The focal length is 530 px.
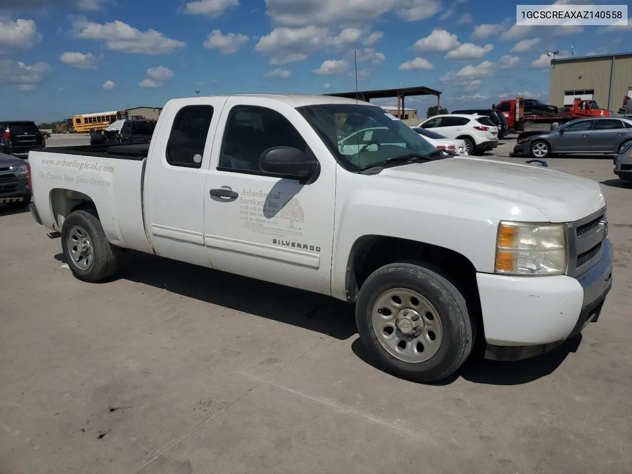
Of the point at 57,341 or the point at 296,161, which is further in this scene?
the point at 57,341

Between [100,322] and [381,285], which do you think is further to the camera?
[100,322]

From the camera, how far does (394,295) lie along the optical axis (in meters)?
3.62

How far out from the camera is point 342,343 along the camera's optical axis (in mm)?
4332

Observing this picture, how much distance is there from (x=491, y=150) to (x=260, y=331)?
68.3ft

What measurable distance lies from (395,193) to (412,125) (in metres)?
29.7

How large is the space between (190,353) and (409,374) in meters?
1.71

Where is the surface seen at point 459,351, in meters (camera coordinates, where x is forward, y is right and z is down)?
(3.38, 0.91, 0.73)

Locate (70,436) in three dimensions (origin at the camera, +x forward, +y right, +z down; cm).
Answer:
(316, -145, 118)

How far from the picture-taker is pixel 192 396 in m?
3.56

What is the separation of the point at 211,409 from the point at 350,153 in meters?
2.04

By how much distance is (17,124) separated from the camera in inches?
858

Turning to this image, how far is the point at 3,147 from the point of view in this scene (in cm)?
1795

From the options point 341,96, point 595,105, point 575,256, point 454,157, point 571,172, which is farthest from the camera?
point 595,105

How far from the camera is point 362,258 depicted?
3.94 m

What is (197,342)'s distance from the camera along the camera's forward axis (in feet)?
14.4

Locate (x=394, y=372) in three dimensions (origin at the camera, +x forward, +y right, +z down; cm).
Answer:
(374, 55, 95)

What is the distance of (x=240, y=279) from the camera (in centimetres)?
597

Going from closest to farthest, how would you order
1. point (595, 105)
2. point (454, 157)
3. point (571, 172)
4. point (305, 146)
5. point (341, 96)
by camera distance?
point (305, 146) < point (454, 157) < point (341, 96) < point (571, 172) < point (595, 105)

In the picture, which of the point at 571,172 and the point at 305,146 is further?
the point at 571,172

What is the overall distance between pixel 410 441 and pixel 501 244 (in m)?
1.25

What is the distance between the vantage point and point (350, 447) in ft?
9.81

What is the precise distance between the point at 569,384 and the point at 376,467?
1.60 m
